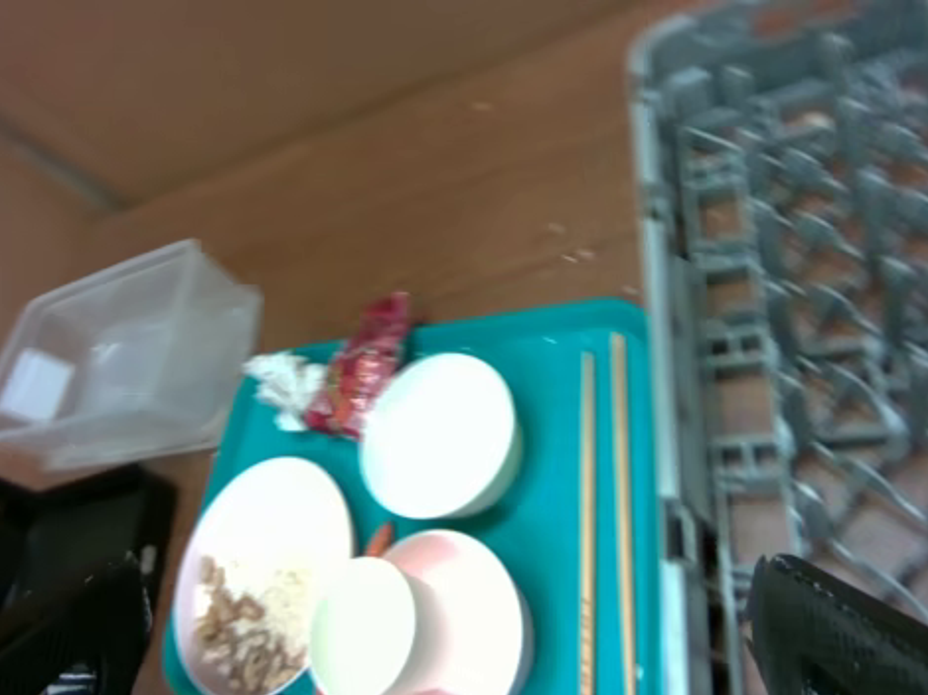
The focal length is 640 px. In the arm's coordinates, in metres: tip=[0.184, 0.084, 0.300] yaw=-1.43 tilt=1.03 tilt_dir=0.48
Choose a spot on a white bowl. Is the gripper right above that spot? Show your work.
White bowl: at (443, 443)
Spot straight below the gripper: (719, 672)
Error right in the image ≈ -0.170 m
Error up in the image ≈ 0.156 m
Image right, in the arm's axes = (cos(yaw), sin(yaw)) = (cos(-1.43), sin(-1.43)) = (0.140, -0.990)
Image up, in the arm's axes = (-sin(yaw), cos(yaw)) = (0.990, 0.140)
Move = error right × image right + error up × image up = -0.170 × (0.140, -0.990) + 0.156 × (0.990, 0.140) = (0.131, 0.190) m
New position = tip + move = (0.184, 0.084) + (0.131, 0.190) = (0.315, 0.274) m
Distance to move = √(0.131² + 0.190²) = 0.231 m
Lined up (within 0.02 m)? 0.231 ≥ 0.02, so no
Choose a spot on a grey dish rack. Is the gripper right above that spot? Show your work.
Grey dish rack: at (859, 145)
Spot straight below the gripper: (719, 672)
Error right in the image ≈ 0.137 m
Error up in the image ≈ 0.307 m
Image right, in the arm's axes = (cos(yaw), sin(yaw)) = (cos(-1.43), sin(-1.43)) = (0.140, -0.990)
Image up, in the arm's axes = (-sin(yaw), cos(yaw)) = (0.990, 0.140)
Move = error right × image right + error up × image up = 0.137 × (0.140, -0.990) + 0.307 × (0.990, 0.140) = (0.323, -0.093) m
New position = tip + move = (0.184, 0.084) + (0.323, -0.093) = (0.507, -0.009) m
Distance to move = √(0.323² + (-0.093)²) = 0.336 m
Lined up (within 0.02 m)? 0.336 ≥ 0.02, so no
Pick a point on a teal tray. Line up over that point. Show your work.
Teal tray: at (536, 342)
Spot straight below the gripper: (719, 672)
Error right in the image ≈ -0.101 m
Error up in the image ≈ 0.233 m
Image right, in the arm's axes = (cos(yaw), sin(yaw)) = (cos(-1.43), sin(-1.43)) = (0.140, -0.990)
Image up, in the arm's axes = (-sin(yaw), cos(yaw)) = (0.990, 0.140)
Move = error right × image right + error up × image up = -0.101 × (0.140, -0.990) + 0.233 × (0.990, 0.140) = (0.217, 0.133) m
New position = tip + move = (0.184, 0.084) + (0.217, 0.133) = (0.401, 0.217) m
Distance to move = √(0.217² + 0.133²) = 0.255 m
Lined up to begin with (within 0.02 m)? 0.255 ≥ 0.02, so no
